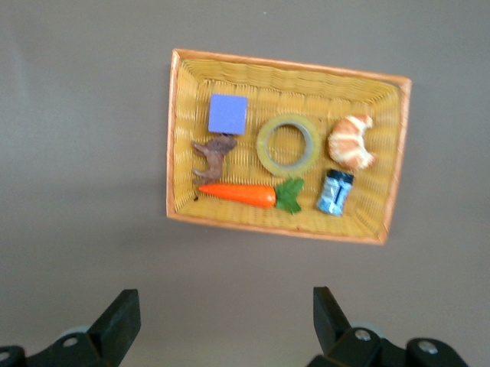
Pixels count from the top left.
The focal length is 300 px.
If a robot planned a grasp for the brown basket @ 322,93 assuming it was the size of the tape, would it overestimate or underestimate the object's width?
=> Underestimate.
With the camera held level facing north, which way from centre lies the brown basket @ 322,93, west or east?
=> East.
Is it a mistake to think the brown basket @ 322,93 is smaller in real life than the tape?
=> Yes.
